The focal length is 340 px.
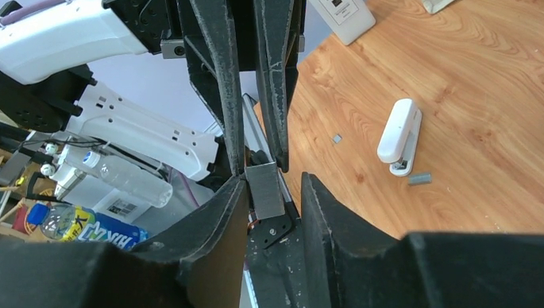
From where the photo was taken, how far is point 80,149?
2.436 ft

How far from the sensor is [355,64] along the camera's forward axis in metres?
0.632

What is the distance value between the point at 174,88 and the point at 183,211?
284 mm

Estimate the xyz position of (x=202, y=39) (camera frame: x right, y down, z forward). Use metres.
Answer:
(-0.034, -0.056, 0.164)

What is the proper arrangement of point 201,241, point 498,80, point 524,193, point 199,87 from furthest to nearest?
1. point 498,80
2. point 524,193
3. point 199,87
4. point 201,241

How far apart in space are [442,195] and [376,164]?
10.8cm

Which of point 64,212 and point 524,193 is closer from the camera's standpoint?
point 524,193

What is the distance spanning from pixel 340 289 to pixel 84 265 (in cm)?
3.8

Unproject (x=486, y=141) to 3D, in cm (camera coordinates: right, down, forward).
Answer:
(26.5, -1.6, 41.5)

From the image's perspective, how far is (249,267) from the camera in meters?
0.567

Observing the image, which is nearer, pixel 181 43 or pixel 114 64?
pixel 181 43

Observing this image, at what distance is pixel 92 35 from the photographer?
29.4 centimetres

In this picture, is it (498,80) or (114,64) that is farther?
(114,64)

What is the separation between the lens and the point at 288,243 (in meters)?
0.541

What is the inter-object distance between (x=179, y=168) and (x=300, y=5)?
378 millimetres

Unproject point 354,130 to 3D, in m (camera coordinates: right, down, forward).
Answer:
(0.137, -0.038, 0.561)

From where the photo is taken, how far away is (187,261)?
52 millimetres

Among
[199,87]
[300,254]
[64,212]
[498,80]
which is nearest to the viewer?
[199,87]

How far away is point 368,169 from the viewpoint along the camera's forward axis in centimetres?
51.1

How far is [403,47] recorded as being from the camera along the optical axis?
0.574m

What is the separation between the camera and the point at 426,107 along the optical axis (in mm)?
492

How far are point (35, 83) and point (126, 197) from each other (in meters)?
0.498

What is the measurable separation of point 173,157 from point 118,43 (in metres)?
0.213
